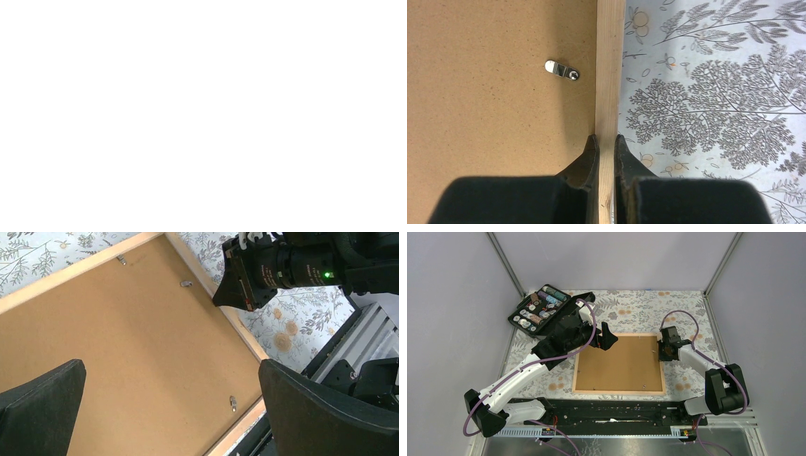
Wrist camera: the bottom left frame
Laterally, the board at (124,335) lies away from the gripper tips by 3.0 inches to the left.
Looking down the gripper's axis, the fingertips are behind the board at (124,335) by 7.5 inches.
